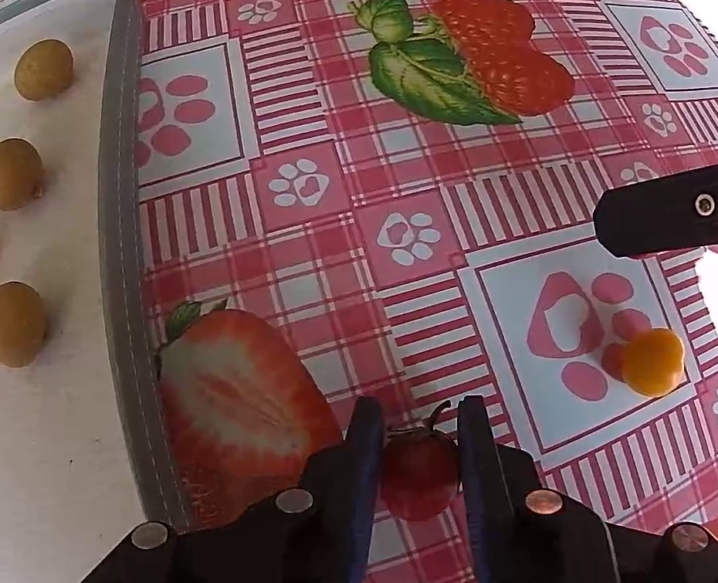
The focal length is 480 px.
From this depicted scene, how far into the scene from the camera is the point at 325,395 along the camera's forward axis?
13.6 cm

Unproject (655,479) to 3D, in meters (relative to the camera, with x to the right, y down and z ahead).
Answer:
(0.097, 0.064, 0.128)

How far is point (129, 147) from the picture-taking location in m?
0.142

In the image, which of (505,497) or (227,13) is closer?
(505,497)

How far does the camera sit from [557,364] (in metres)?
0.139

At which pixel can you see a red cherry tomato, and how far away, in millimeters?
[421,475], 111 millimeters

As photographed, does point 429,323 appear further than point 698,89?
No

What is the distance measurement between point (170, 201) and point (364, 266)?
7.1cm

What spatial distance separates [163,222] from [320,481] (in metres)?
0.103

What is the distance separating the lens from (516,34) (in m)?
0.181

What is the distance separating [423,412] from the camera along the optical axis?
0.135m

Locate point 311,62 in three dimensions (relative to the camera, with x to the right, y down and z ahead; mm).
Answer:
(-21, -89, 171)

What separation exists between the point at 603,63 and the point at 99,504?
26.0 centimetres

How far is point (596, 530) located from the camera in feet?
0.211

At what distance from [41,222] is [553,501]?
17.8cm

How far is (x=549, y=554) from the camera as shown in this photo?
65 millimetres

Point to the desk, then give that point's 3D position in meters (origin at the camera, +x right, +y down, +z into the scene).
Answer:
(493,239), at (0.044, -0.017, 0.151)

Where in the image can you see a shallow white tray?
[122, 193]

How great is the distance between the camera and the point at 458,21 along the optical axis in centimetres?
18.1
